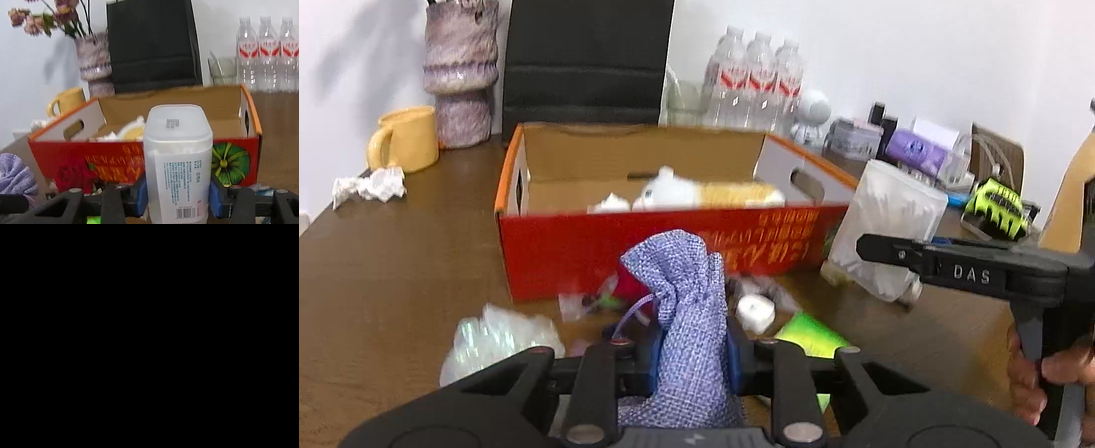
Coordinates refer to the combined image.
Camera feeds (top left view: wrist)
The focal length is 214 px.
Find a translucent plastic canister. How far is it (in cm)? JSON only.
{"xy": [178, 163], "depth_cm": 10.5}
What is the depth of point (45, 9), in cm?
70.4
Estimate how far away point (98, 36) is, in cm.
59.8
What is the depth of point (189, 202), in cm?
11.4
